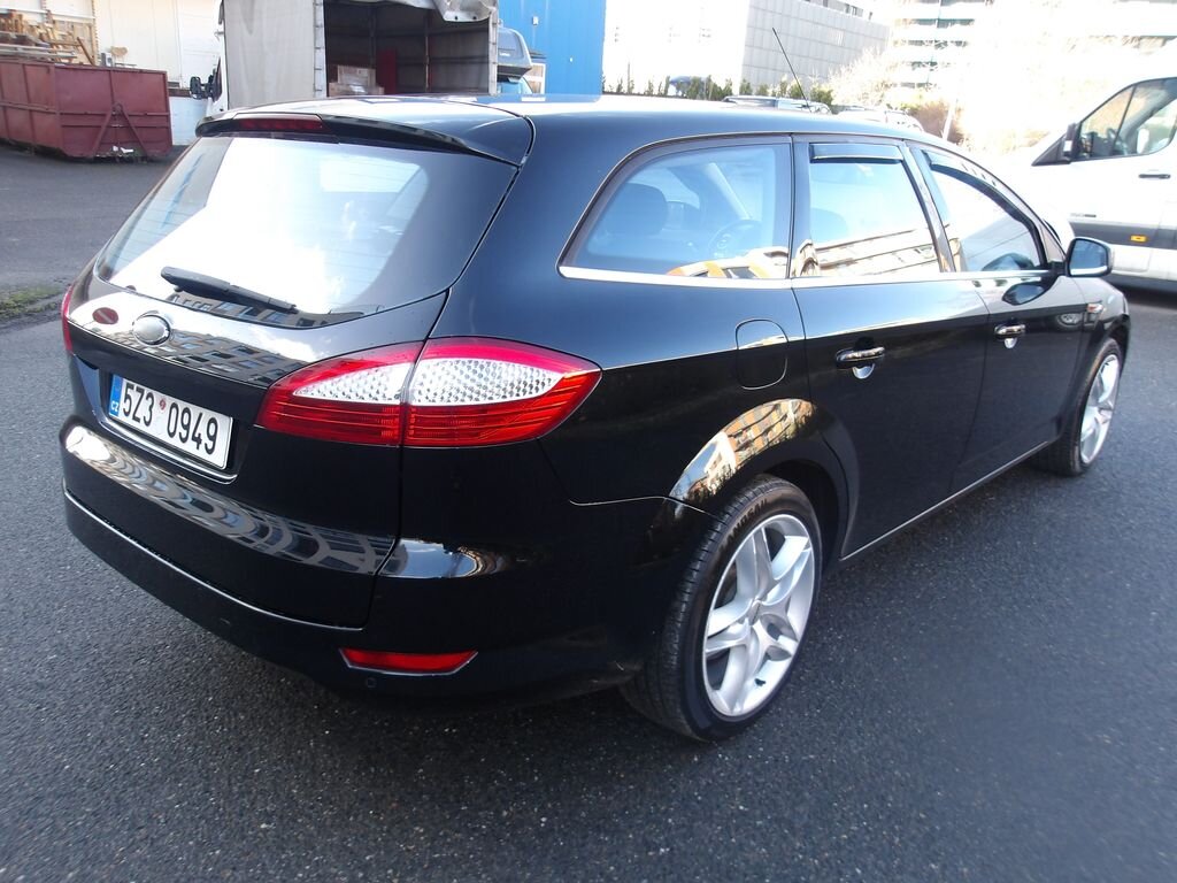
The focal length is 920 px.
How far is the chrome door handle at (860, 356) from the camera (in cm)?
227.3
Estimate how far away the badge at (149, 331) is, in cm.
184.7
